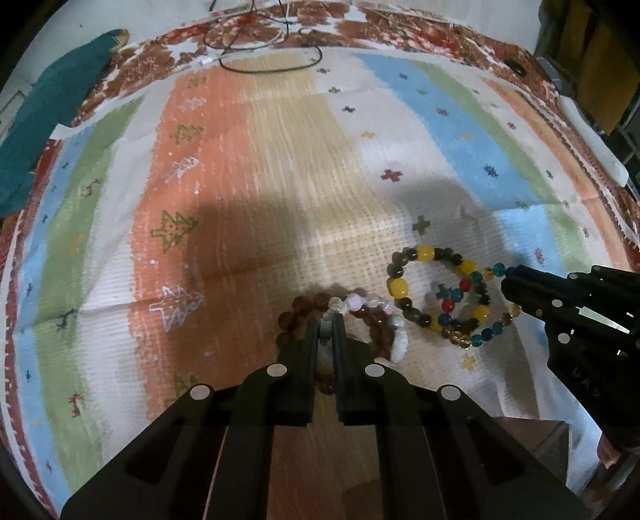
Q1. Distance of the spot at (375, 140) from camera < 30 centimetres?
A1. yes

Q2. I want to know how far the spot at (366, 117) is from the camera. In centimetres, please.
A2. 23.9 centimetres, roughly.

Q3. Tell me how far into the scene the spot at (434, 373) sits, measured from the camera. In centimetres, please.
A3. Its depth is about 14.4 centimetres.

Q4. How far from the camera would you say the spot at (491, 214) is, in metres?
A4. 0.185 metres or so.

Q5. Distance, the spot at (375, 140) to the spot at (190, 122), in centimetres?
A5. approx 21.4 centimetres

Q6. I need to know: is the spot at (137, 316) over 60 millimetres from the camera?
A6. yes

